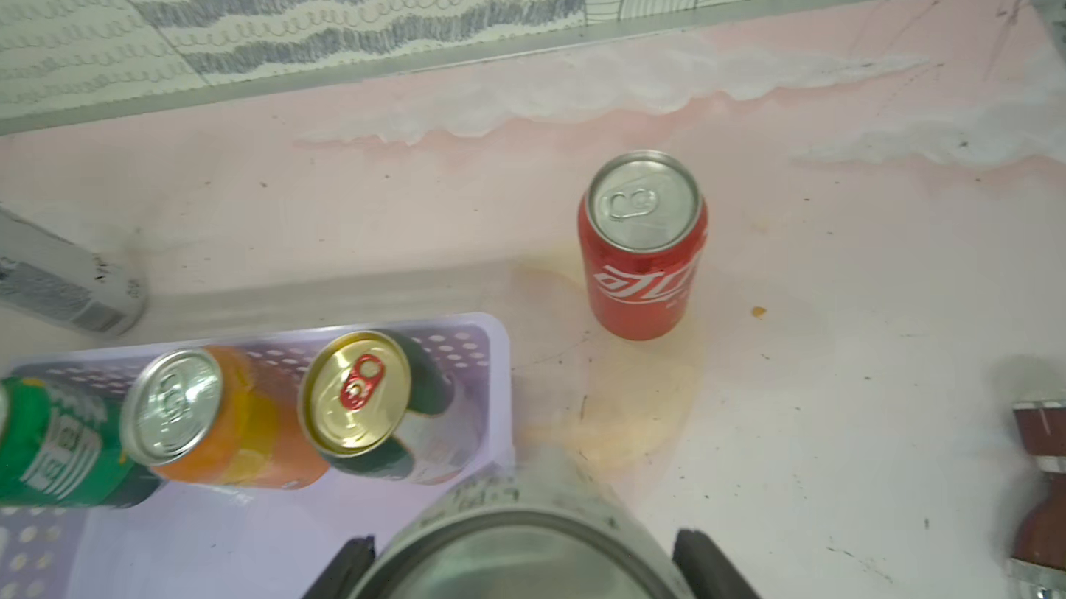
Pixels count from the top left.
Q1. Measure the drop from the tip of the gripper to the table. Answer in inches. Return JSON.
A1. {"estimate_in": 8.6}

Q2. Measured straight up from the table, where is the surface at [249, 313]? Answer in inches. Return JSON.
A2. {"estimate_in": 0.0}

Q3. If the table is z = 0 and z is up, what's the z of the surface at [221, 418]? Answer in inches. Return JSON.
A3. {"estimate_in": 4.5}

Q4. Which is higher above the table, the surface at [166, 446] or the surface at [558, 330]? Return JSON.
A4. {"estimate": "surface at [166, 446]"}

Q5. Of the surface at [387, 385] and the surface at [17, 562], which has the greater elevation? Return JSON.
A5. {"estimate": "surface at [387, 385]"}

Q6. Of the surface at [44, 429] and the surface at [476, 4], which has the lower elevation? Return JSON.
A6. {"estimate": "surface at [476, 4]"}

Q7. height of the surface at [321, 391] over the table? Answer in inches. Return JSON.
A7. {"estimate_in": 4.6}

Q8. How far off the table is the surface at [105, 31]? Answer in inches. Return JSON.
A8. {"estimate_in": 2.5}

